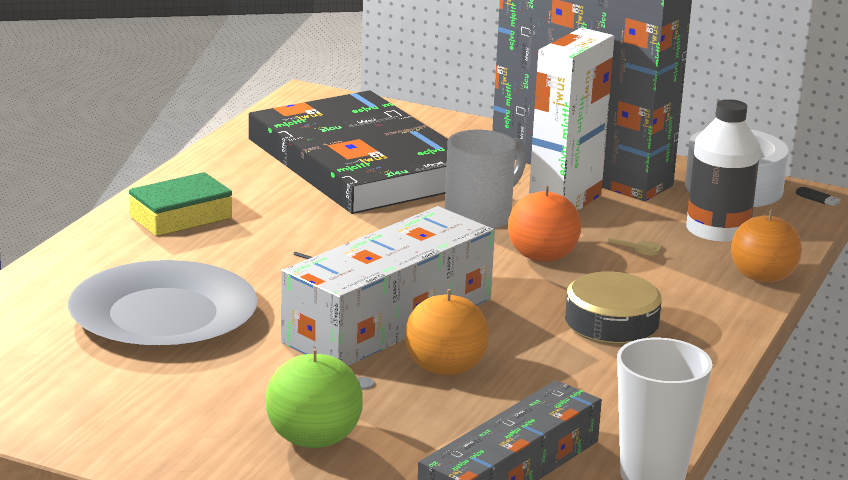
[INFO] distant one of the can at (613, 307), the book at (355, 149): book
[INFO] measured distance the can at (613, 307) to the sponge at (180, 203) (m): 0.5
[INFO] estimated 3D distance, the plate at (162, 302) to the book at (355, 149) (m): 0.4
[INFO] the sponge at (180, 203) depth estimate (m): 1.9
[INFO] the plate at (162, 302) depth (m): 1.8
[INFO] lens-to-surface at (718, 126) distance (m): 1.9
